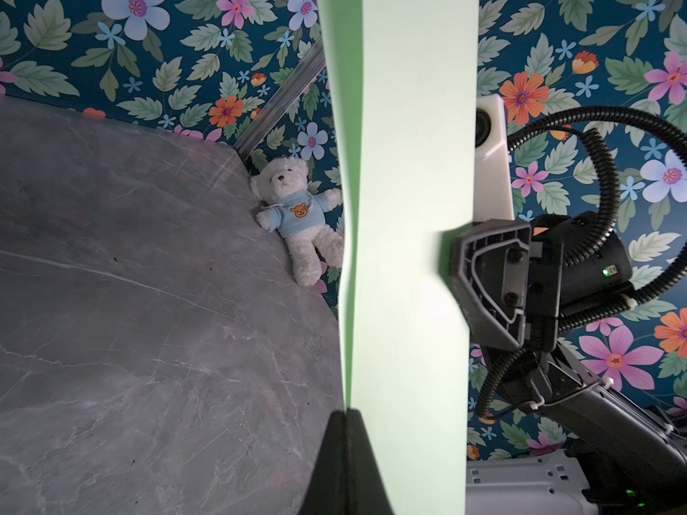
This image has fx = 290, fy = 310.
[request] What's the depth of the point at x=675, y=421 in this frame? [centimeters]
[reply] I'd estimate 52.7 centimeters.
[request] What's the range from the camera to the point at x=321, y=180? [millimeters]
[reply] I'd say 776 millimeters.
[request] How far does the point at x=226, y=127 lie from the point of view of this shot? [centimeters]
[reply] Around 75.6 centimeters.
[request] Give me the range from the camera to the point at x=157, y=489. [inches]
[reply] Roughly 12.5 inches.
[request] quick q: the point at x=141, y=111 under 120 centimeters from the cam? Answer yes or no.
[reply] yes
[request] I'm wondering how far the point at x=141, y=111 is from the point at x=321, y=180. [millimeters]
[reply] It's about 396 millimeters.
